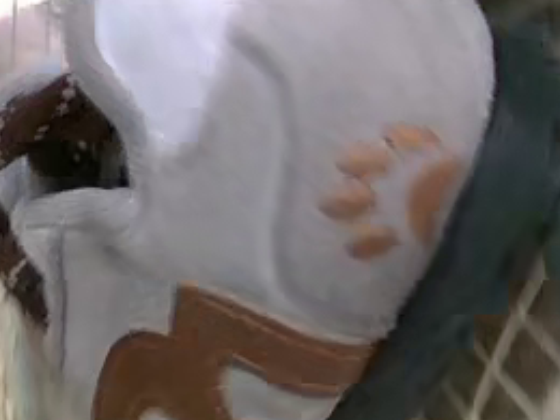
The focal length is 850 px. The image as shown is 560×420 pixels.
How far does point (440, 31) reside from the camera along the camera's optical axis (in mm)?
98

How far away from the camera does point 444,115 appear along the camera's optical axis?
0.316 feet

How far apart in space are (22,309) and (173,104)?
0.039 m

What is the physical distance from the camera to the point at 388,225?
9.7cm

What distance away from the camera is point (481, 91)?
9.5 cm

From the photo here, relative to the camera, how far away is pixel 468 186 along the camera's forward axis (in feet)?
0.313

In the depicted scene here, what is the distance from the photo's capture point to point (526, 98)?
96mm

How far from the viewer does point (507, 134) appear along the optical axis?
0.094 metres

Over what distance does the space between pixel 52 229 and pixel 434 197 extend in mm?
45

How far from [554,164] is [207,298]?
0.042 meters

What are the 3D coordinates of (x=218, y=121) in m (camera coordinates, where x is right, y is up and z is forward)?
(-0.007, 0.010, 0.097)

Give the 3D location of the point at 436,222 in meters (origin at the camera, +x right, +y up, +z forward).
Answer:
(0.017, -0.001, 0.096)

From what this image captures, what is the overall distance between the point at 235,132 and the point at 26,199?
3.2cm

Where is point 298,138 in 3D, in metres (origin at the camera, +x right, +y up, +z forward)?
(0.002, 0.008, 0.096)

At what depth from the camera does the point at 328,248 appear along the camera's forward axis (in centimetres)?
9.8

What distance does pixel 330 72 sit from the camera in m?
0.096
